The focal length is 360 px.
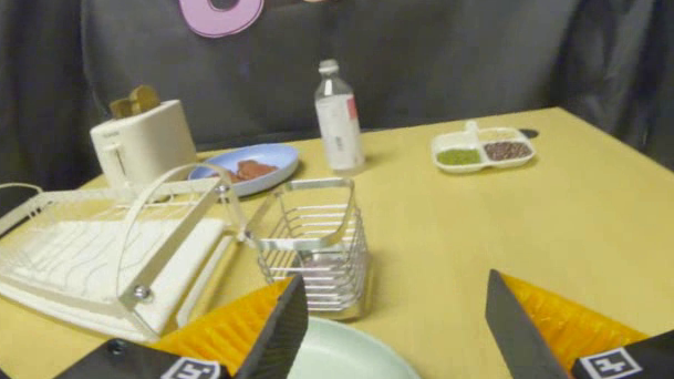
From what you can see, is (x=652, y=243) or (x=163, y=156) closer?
(x=652, y=243)

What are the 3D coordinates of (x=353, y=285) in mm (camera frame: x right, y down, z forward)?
(11, 88, 281)

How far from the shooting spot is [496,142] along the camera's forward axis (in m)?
0.532

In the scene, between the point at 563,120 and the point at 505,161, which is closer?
the point at 505,161

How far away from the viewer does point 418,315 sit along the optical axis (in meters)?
0.268

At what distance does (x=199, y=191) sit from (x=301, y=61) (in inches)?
22.17

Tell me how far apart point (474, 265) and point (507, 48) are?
66.0 centimetres

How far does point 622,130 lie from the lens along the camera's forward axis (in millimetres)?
690

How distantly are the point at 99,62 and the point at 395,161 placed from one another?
3.346ft

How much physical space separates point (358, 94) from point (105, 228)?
0.674 m

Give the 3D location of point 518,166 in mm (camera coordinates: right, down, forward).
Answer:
(259, -32, 474)

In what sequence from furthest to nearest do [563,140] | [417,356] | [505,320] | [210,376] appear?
[563,140], [417,356], [505,320], [210,376]

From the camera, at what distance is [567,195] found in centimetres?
38.0

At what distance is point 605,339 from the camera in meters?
0.079

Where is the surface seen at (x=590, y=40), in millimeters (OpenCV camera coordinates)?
(593, -392, 634)

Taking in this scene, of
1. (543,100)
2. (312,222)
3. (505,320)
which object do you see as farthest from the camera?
(543,100)

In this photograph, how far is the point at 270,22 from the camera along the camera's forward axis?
2.704 feet

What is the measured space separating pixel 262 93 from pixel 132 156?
1.524ft

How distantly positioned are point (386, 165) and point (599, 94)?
0.591 metres

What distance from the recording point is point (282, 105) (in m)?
0.936

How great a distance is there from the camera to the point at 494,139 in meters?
0.546

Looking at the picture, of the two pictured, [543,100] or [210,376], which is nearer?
[210,376]

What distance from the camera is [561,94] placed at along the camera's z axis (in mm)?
719
